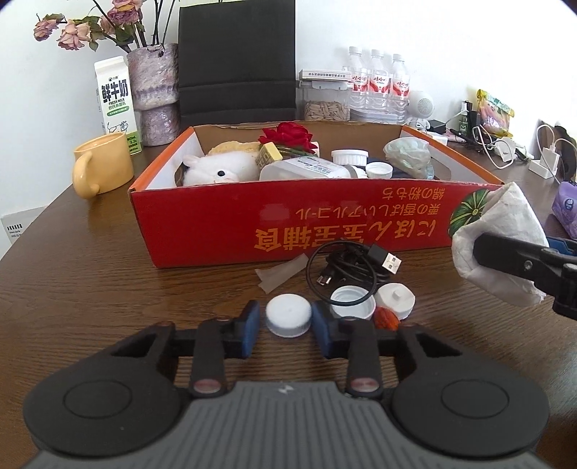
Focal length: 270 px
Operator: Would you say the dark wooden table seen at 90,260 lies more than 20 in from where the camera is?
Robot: No.
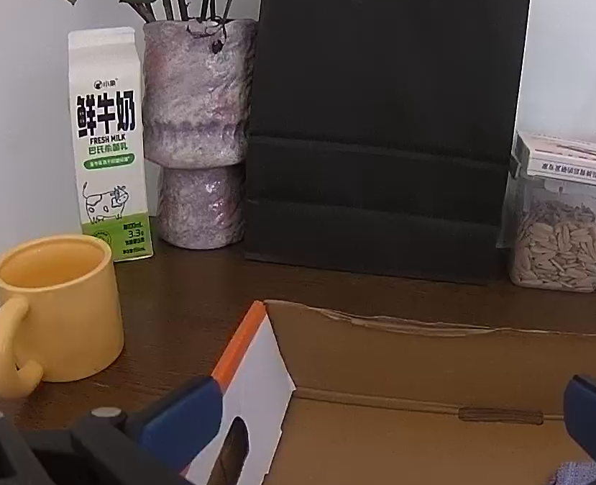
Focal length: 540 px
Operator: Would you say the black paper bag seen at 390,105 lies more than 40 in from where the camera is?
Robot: No.
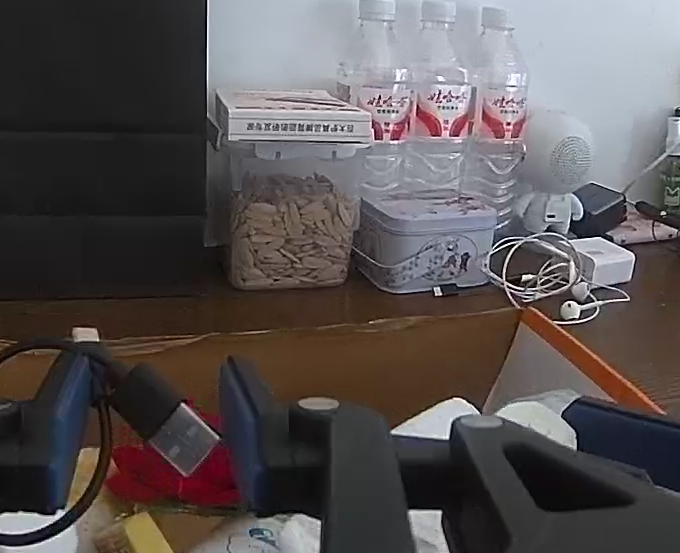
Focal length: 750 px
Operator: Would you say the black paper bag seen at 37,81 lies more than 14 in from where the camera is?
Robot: Yes.
